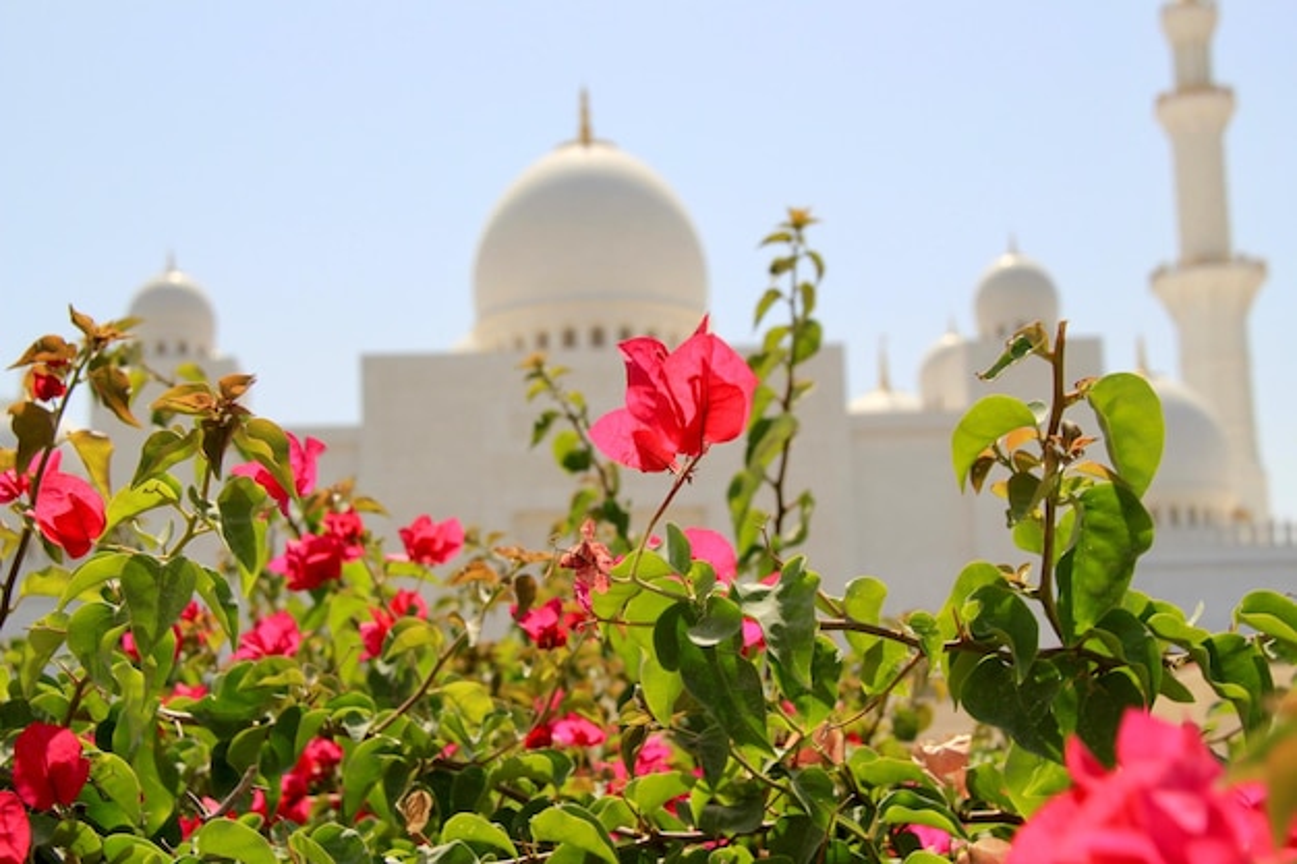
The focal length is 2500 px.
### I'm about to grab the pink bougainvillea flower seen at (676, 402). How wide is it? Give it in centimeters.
About 6.5 centimeters

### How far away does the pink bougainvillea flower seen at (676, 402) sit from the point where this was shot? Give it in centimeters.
About 97.7 centimeters

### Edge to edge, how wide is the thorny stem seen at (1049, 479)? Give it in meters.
About 0.003 meters

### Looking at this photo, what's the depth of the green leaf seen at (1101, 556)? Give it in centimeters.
About 97.5 centimeters

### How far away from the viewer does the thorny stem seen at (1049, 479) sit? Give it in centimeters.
About 95.9 centimeters

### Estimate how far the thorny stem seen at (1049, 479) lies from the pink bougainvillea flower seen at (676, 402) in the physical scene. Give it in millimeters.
About 147 millimeters

